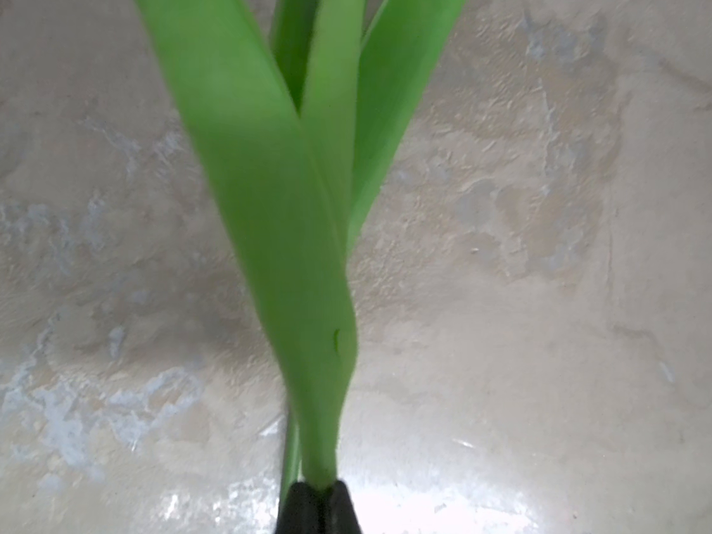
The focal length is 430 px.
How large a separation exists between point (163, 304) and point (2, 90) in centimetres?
7.2

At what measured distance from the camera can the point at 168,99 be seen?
119 millimetres

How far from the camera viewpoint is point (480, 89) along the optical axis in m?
0.136

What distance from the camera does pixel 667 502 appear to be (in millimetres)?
164

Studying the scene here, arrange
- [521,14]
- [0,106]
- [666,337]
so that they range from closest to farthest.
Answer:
1. [0,106]
2. [521,14]
3. [666,337]

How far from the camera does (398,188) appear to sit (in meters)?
0.135

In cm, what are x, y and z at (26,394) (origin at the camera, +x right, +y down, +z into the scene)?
(-10.0, 3.6, 12.0)

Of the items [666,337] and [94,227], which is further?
[666,337]

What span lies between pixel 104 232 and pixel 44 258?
0.062 ft

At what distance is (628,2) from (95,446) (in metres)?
0.212

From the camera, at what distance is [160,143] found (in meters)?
0.120

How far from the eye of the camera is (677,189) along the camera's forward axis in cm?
15.2

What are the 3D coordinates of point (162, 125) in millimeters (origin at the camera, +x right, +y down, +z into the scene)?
(-57, -39, 120)

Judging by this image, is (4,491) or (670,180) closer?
(4,491)

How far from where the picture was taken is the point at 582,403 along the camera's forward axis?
0.154m

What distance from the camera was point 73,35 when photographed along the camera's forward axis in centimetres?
11.3

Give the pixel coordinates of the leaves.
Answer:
(292, 192)

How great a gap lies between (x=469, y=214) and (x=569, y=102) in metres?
0.046
